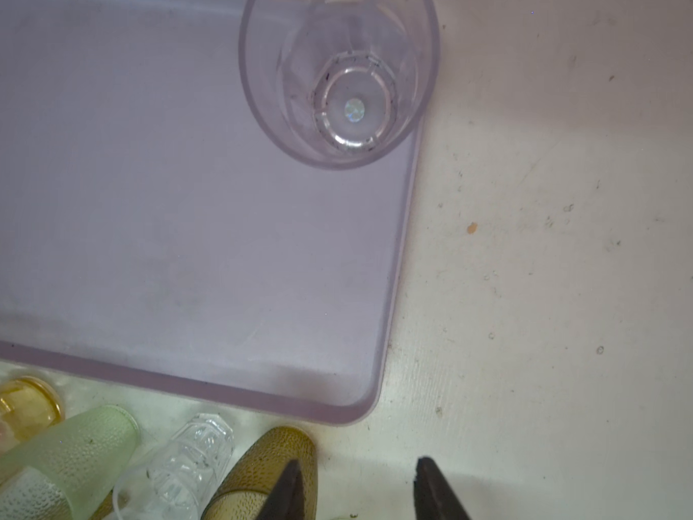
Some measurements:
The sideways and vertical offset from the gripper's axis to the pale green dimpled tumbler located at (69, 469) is 7.9 in left and 4.9 in down.
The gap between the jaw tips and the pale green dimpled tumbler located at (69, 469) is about 10.0 in.
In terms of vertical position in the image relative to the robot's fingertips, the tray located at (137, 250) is further up.
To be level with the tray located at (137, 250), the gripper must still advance 7.3 in.
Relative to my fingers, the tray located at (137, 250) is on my left.
